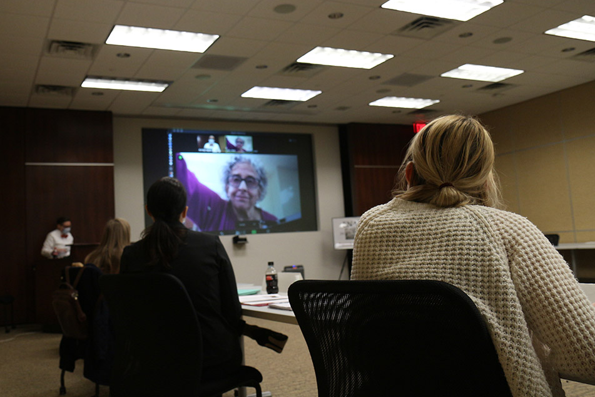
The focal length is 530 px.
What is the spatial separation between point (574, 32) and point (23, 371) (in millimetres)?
7598

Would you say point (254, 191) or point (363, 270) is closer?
point (363, 270)

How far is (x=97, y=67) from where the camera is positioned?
704 cm

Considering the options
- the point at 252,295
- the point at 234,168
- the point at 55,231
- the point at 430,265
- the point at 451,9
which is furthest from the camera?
the point at 234,168

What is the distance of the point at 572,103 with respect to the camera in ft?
32.2

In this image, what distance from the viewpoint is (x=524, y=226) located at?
3.82 feet

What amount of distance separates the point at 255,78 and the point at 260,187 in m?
3.07

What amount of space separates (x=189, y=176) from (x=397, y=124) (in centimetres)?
491

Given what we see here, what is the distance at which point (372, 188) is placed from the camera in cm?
1159

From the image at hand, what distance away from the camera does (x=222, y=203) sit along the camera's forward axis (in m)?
10.3

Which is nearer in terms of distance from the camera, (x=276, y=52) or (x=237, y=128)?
(x=276, y=52)

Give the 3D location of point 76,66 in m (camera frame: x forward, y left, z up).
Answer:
(6.94, 2.87, 1.71)

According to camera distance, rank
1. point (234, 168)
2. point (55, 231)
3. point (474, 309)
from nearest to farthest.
point (474, 309), point (55, 231), point (234, 168)

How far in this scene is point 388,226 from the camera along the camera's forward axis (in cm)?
132

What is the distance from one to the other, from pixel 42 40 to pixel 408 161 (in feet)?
19.1

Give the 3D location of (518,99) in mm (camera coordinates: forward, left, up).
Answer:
(10408, -4316, 1932)

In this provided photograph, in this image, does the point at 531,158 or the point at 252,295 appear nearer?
the point at 252,295

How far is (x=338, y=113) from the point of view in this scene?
10554 millimetres

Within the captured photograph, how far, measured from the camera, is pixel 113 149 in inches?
374

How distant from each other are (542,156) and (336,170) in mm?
4122

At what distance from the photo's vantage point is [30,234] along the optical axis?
339 inches

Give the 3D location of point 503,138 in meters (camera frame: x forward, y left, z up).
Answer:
(11.21, -4.33, 1.25)

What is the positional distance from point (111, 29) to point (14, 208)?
414 cm
